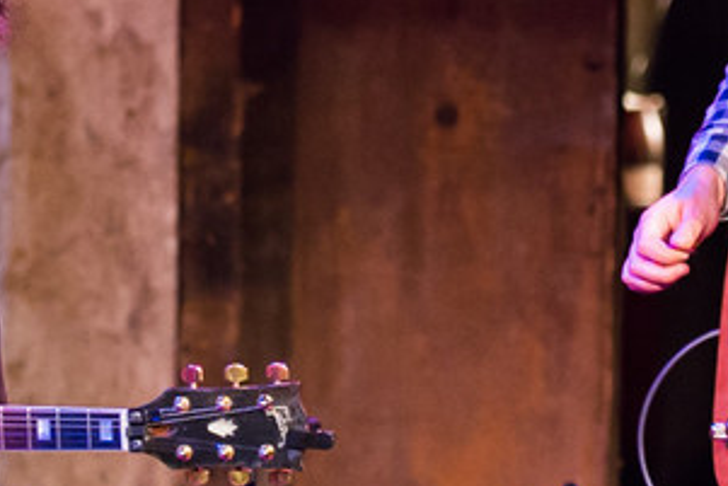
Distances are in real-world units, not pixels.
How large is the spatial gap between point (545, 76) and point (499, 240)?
1.48 feet

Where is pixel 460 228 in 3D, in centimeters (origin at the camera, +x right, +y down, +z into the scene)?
(25, -4, 878)

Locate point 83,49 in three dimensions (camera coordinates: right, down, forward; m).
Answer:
(-0.71, -0.49, 8.46)

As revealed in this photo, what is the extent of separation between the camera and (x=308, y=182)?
28.9 feet

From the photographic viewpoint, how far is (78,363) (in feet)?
28.0

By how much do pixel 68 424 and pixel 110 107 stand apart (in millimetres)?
3113

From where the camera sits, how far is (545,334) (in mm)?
8779

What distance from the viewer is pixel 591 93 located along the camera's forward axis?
865 centimetres

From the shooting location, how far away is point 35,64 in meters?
8.47

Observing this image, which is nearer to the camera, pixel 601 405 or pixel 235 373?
pixel 235 373

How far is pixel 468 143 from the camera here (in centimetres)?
875

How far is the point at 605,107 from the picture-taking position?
8.64m

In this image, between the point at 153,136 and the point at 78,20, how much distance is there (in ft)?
1.14

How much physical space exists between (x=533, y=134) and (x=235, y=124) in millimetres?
774

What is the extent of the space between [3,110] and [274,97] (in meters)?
0.73

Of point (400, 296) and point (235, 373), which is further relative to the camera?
point (400, 296)

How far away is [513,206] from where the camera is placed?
8.74 m

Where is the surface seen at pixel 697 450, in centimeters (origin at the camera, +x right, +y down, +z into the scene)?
(87, 54, 880)

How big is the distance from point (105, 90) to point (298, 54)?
0.58m

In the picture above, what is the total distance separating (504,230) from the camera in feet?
28.8
